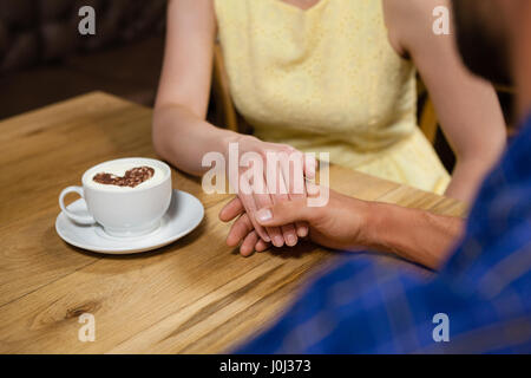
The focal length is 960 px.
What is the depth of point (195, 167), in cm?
119.0
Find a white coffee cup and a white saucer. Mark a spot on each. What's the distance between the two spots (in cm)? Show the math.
White coffee cup: pixel (123, 199), depth: about 99.1 cm
White saucer: pixel (156, 239), depth: about 102.2 cm
Offset across the image: about 5.3 cm
Depth offset = 102.2 - 99.1 = 3.1 cm
Total distance = sqrt(offset across the image^2 + depth offset^2) = sqrt(5.3^2 + 3.1^2) = 6.1 cm
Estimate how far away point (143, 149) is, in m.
1.288
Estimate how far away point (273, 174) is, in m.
1.063
